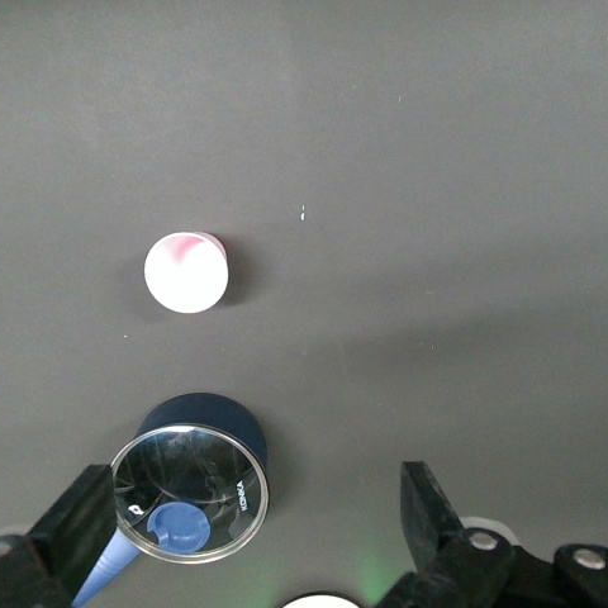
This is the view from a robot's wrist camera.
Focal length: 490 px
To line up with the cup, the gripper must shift left.
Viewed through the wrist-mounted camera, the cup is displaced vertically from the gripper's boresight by 7 cm up.
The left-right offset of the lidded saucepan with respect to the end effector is 10 cm left.
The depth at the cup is 47 cm.
